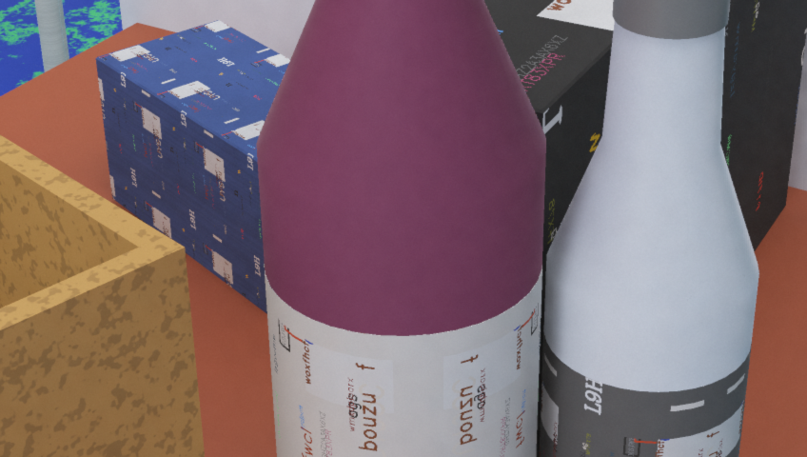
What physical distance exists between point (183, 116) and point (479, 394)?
0.30 metres

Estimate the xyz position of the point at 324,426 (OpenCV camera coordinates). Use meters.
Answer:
(-0.021, 0.053, 0.437)

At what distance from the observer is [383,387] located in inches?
16.63

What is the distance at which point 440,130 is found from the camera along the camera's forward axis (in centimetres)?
39.5

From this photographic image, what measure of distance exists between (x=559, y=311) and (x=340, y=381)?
0.07 m

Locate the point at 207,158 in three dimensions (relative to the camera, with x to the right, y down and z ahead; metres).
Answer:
(-0.083, -0.030, 0.691)

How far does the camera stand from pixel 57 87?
89.4 centimetres

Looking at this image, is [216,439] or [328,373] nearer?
[328,373]

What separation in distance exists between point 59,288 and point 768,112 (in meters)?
0.39

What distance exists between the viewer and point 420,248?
40.1 centimetres

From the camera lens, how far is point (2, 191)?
0.46 meters

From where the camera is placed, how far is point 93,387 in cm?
41.0

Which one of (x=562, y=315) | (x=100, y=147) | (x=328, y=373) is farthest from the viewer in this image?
(x=100, y=147)

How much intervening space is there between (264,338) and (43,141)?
22.2 cm

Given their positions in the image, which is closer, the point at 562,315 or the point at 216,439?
the point at 562,315

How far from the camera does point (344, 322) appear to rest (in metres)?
0.42

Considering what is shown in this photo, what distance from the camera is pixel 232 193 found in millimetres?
684

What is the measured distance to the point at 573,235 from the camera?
451 mm

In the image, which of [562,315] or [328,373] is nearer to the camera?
[328,373]

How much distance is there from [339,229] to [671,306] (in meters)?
0.10

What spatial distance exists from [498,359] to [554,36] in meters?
0.12

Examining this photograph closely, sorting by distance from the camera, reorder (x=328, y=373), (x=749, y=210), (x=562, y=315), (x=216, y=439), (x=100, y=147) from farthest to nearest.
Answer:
1. (x=100, y=147)
2. (x=749, y=210)
3. (x=216, y=439)
4. (x=562, y=315)
5. (x=328, y=373)

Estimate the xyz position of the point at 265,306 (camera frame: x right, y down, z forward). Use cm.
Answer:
(-5.9, 3.3, 69.4)
